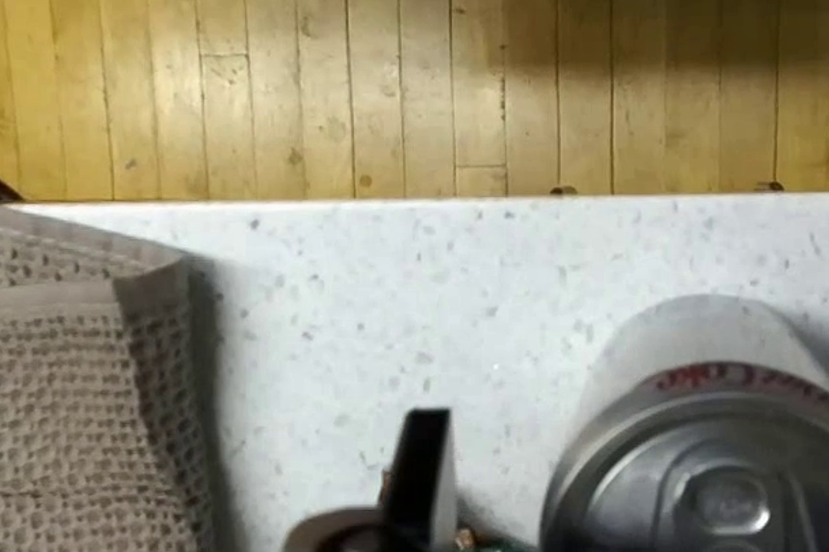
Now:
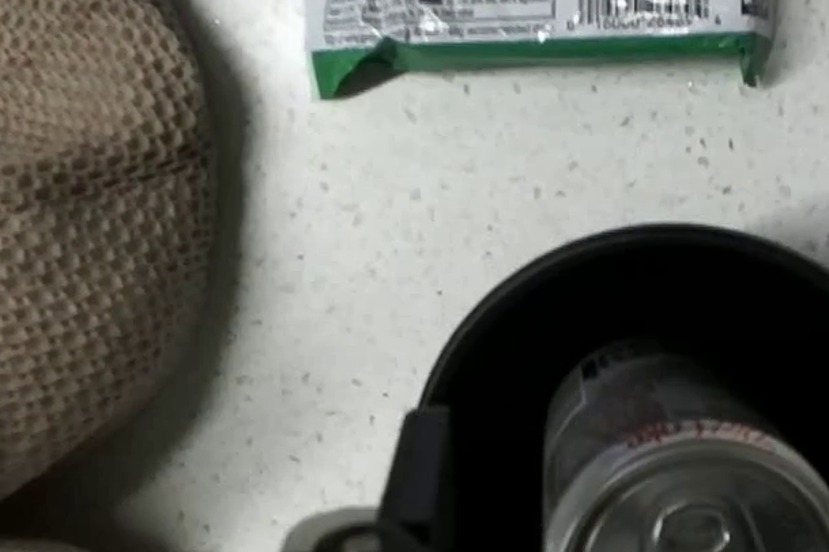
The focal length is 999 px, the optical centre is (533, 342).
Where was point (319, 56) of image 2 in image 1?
out of view
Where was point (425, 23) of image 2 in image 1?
out of view
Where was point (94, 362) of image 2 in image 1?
out of view
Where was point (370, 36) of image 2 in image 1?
out of view
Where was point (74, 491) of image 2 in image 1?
out of view
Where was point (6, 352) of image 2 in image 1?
out of view
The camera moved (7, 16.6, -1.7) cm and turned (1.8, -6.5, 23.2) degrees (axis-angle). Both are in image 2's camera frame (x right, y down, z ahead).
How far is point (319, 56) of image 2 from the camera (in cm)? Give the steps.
Same point in image 1: out of view, so can't triangulate
Estimated depth ≈ 27.3 cm
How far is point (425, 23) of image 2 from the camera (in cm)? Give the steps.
Same point in image 1: out of view, so can't triangulate
Estimated depth ≈ 25.8 cm
